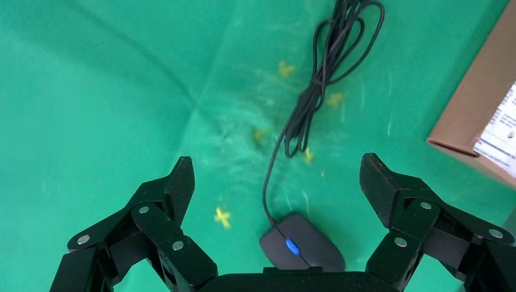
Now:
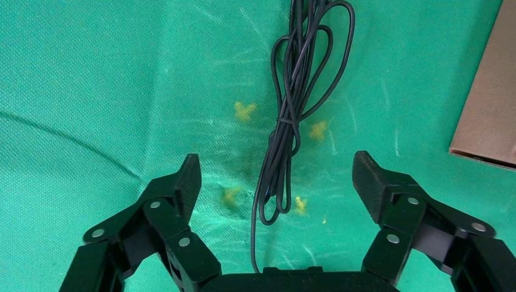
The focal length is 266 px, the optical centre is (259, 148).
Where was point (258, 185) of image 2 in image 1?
[282, 130]
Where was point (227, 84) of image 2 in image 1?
[278, 45]
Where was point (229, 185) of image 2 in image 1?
[260, 126]
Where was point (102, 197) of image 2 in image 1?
[164, 111]
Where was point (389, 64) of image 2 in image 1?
[397, 61]
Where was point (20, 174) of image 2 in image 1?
[109, 77]
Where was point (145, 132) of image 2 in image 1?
[209, 67]
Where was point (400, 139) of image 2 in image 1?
[393, 122]
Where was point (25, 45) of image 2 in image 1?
out of view
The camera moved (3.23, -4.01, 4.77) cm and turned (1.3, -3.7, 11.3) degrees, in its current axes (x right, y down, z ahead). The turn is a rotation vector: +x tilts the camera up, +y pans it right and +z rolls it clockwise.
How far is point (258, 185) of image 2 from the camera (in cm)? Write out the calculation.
Same point in image 1: (282, 130)
Lens distortion: small
With the camera's turn undone = (282, 130) rotated by (-1.3, 3.7, -11.3) degrees = (296, 130)
Shift in y = 130 - 185 = -55 px
Pixels from centre = 130 - 148 = -18 px
Depth = (focal length * move down - pixels from centre * move ahead) / shift = (266 * (-4.01) - (-18) * 4.77) / (-55) = (-1066.66 - (-85.86)) / (-55) = -980.8 / (-55) = 17.8 cm
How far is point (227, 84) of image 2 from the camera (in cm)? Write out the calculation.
Same point in image 1: (278, 45)
Lens distortion: small
With the camera's turn undone = (278, 45) rotated by (-1.3, 3.7, -11.3) degrees = (275, 48)
Shift in x = 275 - 227 = 48 px
Pixels from centre = 275 - 259 = 16 px
Depth = (focal length * move right - pixels from centre * move ahead) / shift = (266 * 3.23 - 16 * 4.77) / 48 = (859.18 - 76.32) / 48 = 782.86 / 48 = 16.3 cm
